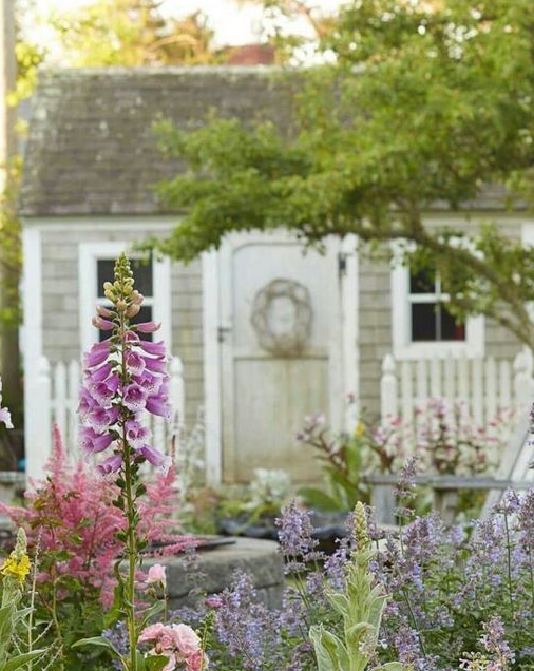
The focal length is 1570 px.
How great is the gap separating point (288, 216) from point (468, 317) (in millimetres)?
2561

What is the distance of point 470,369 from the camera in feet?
44.9

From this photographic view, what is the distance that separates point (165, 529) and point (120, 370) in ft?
7.69

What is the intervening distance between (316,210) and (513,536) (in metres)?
5.52

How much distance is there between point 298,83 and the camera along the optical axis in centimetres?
1337

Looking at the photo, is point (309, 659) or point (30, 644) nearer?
point (30, 644)

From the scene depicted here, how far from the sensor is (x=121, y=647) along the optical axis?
3792 mm

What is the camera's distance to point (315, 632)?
9.70 feet

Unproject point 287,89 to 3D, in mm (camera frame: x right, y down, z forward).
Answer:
(167, -1997, 12723)

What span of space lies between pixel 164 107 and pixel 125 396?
12467 millimetres

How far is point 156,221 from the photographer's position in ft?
47.4

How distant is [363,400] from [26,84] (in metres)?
5.03

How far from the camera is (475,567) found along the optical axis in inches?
146

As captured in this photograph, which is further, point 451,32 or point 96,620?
point 451,32

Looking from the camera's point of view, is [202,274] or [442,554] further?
[202,274]

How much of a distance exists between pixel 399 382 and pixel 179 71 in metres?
3.98

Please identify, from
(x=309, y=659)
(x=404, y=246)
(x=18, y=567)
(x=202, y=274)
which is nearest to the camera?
(x=18, y=567)

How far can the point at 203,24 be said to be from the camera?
25.9m

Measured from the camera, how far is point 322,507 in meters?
10.5

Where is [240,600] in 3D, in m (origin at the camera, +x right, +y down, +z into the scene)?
(-0.06, 0.61, 3.59)

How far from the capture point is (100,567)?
13.7 feet

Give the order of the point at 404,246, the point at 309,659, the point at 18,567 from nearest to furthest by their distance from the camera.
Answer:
1. the point at 18,567
2. the point at 309,659
3. the point at 404,246

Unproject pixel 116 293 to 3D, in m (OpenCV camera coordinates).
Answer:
(-0.28, -0.08, 2.89)
